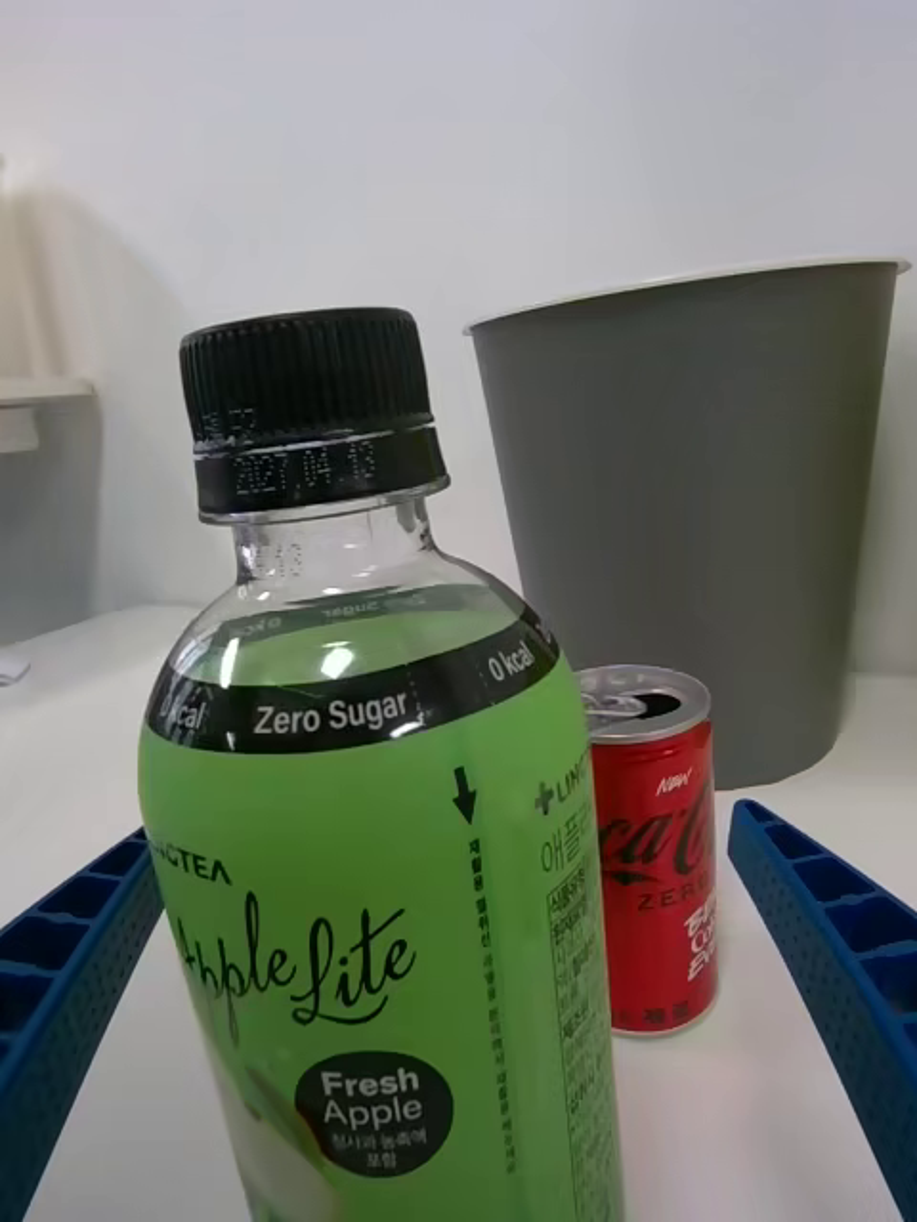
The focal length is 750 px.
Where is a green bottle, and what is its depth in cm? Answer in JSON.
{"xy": [384, 900], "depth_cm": 8.2}
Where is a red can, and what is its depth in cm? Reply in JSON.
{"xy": [650, 848], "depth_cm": 20.7}
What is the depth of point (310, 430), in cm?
8.5
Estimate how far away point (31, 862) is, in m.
0.369
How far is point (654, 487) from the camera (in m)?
0.313
